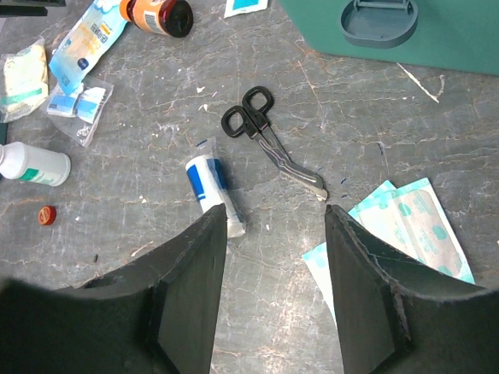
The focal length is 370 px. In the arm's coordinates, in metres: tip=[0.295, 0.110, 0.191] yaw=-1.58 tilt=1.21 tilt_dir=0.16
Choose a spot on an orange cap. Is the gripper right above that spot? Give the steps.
Orange cap: at (48, 212)
Where the gripper would land: (366, 246)
Offset right in the picture: about -0.407 m
Offset up in the picture: about 0.057 m
Picture right, in the arm's axes = (cos(yaw), sin(yaw)) = (cos(-1.58), sin(-1.58)) = (-0.009, -1.000)
Picture up, in the arm's axes = (-sin(yaw), cos(yaw)) = (1.000, -0.009)
Move = offset right * picture right + offset up * picture up = -0.407 * (-0.009, -1.000) + 0.057 * (1.000, -0.009) = (0.061, 0.406) m
Goal = tip + move = (0.295, 0.110) + (0.061, 0.406) = (0.356, 0.516) m
Distance to move = sqrt(0.061^2 + 0.406^2) = 0.411 m
Lined up (within 0.02 m)? 0.411 >= 0.02, so no
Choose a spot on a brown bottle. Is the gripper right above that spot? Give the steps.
Brown bottle: at (161, 14)
Where the gripper would land: (366, 246)
Offset right in the picture: about -0.203 m
Offset up in the picture: about 0.263 m
Picture right, in the arm's axes = (cos(yaw), sin(yaw)) = (cos(-1.58), sin(-1.58)) = (-0.009, -1.000)
Picture up, in the arm's axes = (-sin(yaw), cos(yaw)) = (1.000, -0.009)
Move = offset right * picture right + offset up * picture up = -0.203 * (-0.009, -1.000) + 0.263 * (1.000, -0.009) = (0.265, 0.201) m
Goal = tip + move = (0.295, 0.110) + (0.265, 0.201) = (0.560, 0.311) m
Distance to move = sqrt(0.265^2 + 0.201^2) = 0.333 m
Lined up (within 0.02 m)? 0.333 >= 0.02, so no
